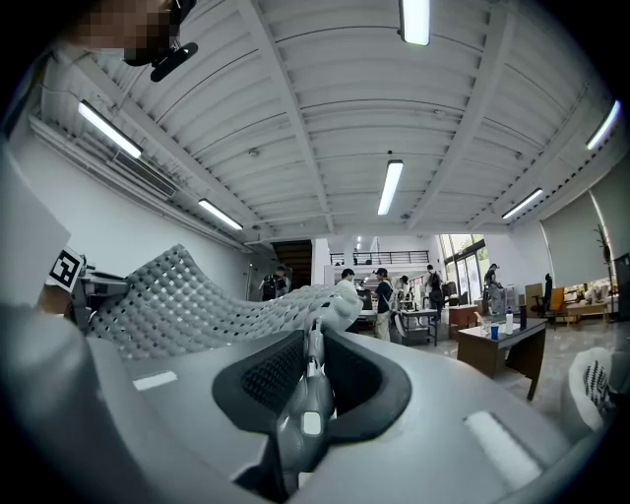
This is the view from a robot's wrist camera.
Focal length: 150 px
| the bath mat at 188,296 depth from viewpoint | 0.298 metres |
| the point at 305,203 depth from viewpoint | 2.785 metres |
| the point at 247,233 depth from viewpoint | 3.902 metres |
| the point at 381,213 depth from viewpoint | 2.384 metres |
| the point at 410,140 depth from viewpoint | 1.338 metres |
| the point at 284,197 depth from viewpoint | 2.604 metres |
